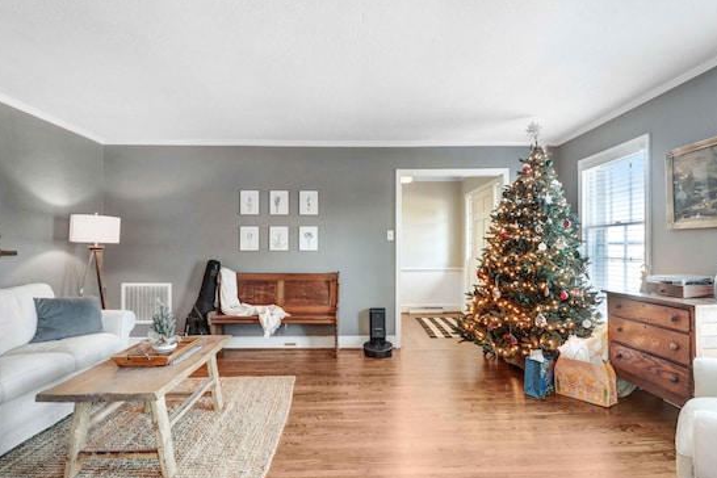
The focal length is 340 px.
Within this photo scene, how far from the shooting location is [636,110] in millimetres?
3051

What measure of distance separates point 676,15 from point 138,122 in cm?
451

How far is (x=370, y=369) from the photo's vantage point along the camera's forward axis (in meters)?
3.44

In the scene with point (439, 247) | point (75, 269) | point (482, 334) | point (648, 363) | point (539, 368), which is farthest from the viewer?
point (439, 247)

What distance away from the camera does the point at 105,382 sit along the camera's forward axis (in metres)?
1.80

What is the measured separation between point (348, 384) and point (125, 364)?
5.72 ft

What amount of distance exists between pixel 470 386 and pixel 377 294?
1657mm

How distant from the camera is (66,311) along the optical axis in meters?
2.78

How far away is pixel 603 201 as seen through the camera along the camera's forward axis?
3531 mm

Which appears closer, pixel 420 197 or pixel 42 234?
pixel 42 234

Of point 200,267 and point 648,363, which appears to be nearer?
point 648,363

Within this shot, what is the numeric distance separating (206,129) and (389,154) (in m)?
2.14

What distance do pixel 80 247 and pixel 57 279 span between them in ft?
1.52

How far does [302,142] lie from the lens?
4312 mm

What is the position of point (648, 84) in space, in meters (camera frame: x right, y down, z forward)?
(2.35, -1.25, 2.73)

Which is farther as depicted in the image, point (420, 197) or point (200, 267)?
point (420, 197)

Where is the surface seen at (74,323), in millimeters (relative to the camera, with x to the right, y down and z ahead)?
(-2248, 677, 2753)

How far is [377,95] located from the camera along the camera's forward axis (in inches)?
117

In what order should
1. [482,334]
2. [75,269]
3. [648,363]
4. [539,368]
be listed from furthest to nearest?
[75,269], [482,334], [539,368], [648,363]

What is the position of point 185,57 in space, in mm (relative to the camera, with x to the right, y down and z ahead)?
(-1183, -1248, 2438)

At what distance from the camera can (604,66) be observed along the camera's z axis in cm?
247

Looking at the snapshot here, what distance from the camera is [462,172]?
428 cm

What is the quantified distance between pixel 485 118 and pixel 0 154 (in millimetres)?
4405
